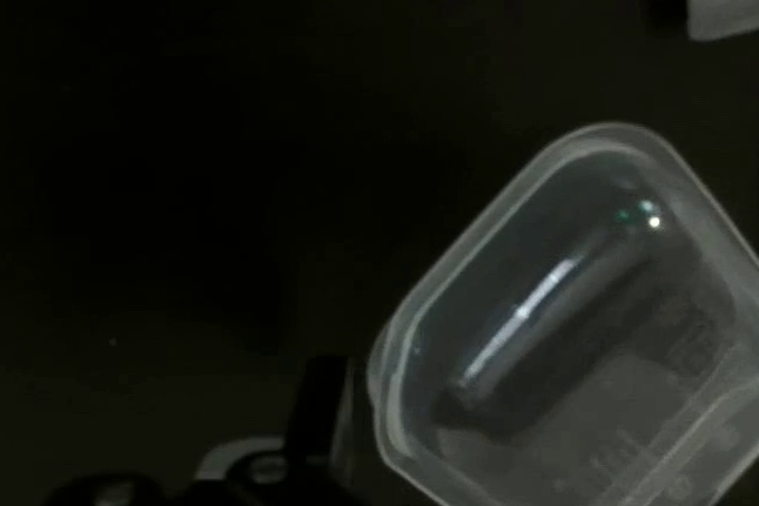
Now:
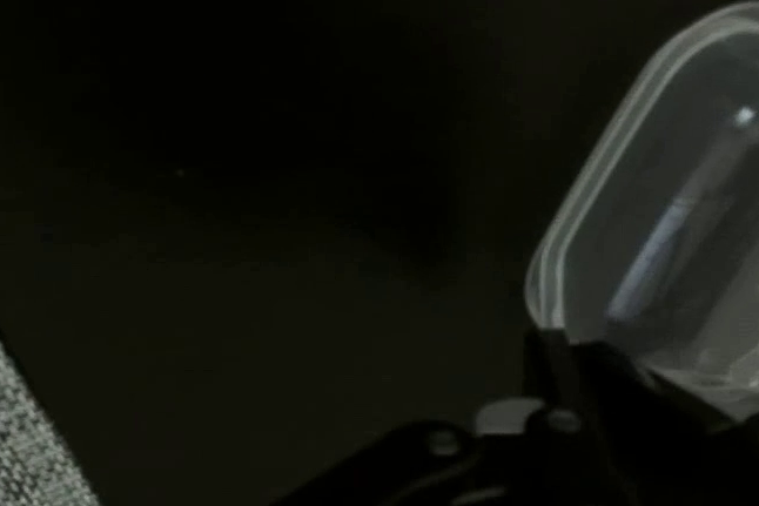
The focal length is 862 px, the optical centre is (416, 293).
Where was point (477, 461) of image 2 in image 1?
on the gripper
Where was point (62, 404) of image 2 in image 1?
out of view
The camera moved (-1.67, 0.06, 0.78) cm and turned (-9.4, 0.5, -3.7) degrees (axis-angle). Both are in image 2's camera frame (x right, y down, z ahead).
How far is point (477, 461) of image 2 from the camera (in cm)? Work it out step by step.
Match in image 1: it moves with the camera, so can't triangulate
Estimated depth ≈ 11.9 cm
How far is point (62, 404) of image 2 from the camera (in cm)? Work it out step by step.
Match in image 1: out of view, so can't triangulate
Estimated depth ≈ 16.9 cm
